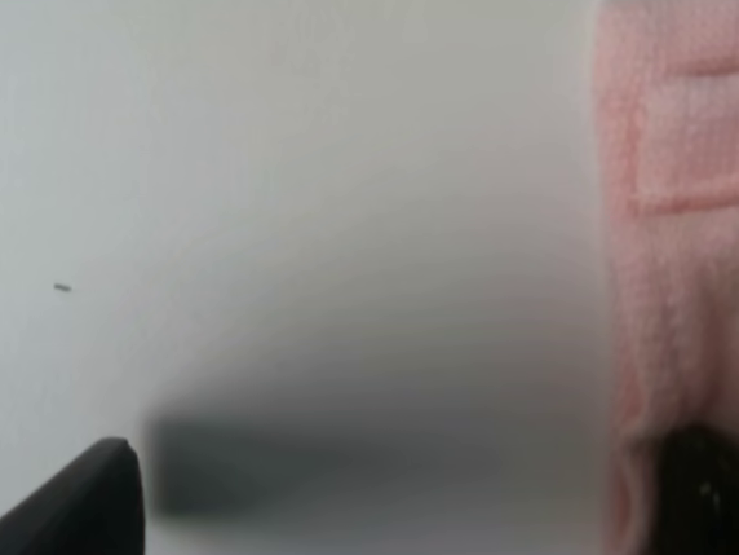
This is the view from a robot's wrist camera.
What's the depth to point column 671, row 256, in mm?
It's 109 millimetres away.
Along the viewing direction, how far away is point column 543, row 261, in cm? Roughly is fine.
Estimated at 11 centimetres.
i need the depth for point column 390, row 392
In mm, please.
Somewhere near 117 millimetres.
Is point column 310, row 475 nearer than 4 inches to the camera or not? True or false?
false
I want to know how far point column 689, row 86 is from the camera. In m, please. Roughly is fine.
Estimated at 0.11 metres.
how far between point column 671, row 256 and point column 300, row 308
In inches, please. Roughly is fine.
Around 2 inches.
